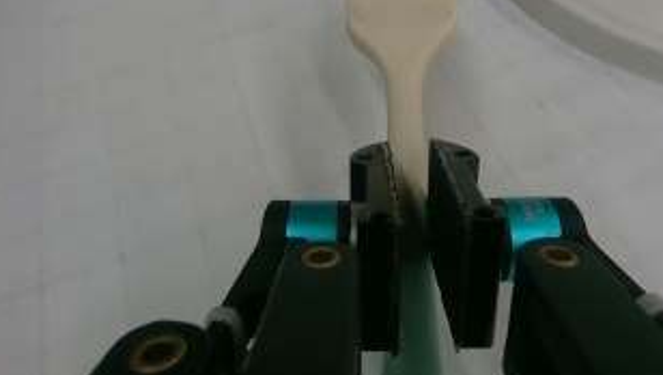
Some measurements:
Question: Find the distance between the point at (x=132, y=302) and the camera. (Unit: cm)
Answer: 13.8 centimetres

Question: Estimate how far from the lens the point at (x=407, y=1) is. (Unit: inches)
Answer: 5.0 inches

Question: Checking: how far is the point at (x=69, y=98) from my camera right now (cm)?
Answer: 18.1 centimetres

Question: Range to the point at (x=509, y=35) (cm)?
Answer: 17.1 centimetres

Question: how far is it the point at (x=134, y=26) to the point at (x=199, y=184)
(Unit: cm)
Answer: 8.8 centimetres

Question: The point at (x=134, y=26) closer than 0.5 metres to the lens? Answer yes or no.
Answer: yes

